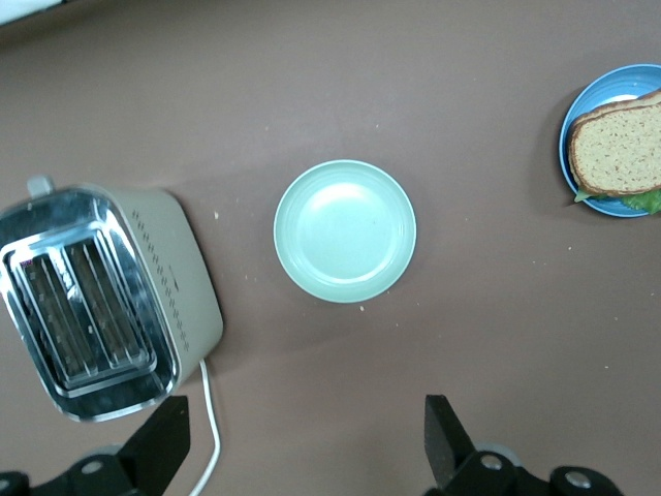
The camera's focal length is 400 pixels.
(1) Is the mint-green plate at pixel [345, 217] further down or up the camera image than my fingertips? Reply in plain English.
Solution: The mint-green plate at pixel [345, 217] is further up in the camera image.
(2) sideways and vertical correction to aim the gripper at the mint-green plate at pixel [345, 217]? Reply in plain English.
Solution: Aligning the claw with the mint-green plate in the gripper frame takes 26mm to the right and 76mm up.
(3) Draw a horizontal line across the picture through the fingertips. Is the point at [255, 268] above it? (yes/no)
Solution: Yes.
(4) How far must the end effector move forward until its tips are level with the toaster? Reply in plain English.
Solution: In the gripper's forward direction, the gap from the tips to the toaster measures 274mm.
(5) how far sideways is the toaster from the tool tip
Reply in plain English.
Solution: To line the gripper up with the toaster, it needs to move 240mm to the left.
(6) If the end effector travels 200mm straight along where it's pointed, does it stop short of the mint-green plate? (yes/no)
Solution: yes
